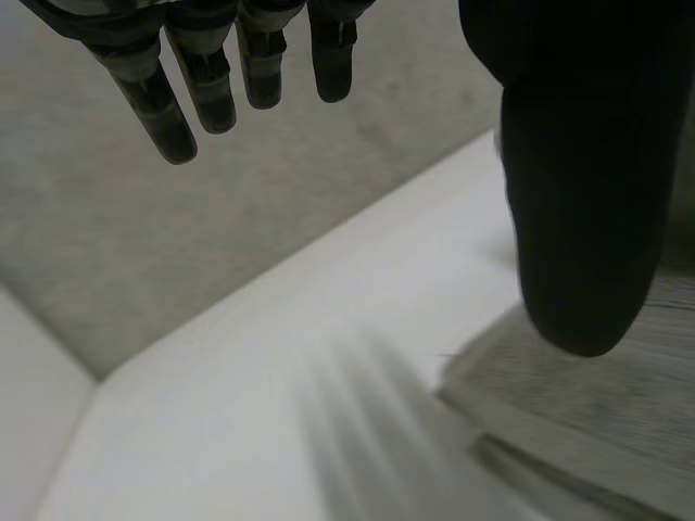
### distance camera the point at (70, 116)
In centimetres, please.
Approx. 58.8 centimetres

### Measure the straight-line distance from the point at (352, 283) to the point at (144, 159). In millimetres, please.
Approx. 372 millimetres

